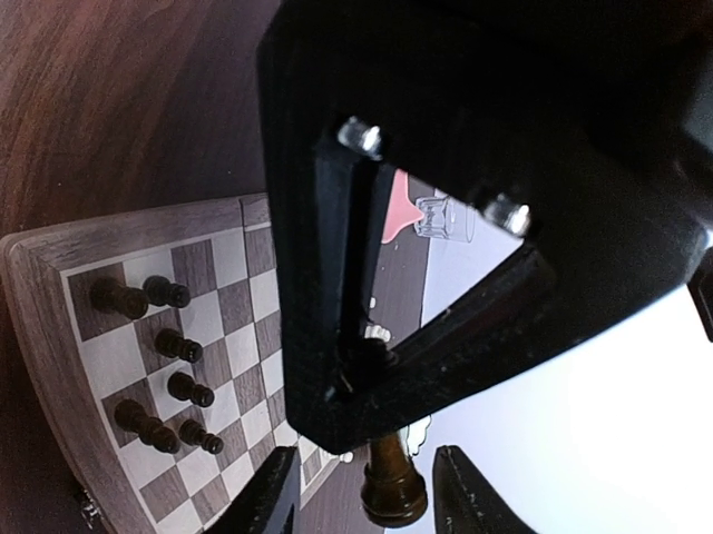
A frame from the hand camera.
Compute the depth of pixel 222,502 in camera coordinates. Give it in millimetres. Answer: It's roughly 215 mm from the lens.
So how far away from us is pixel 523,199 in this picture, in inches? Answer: Close to 1.6 in.
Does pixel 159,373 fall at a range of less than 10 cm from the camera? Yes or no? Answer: no
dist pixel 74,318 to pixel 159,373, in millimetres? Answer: That's roughly 59 mm.
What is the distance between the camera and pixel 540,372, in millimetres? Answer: The camera is 619 mm from pixel 540,372.
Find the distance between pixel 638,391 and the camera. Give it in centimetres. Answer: The camera is 53.7 cm from pixel 638,391.
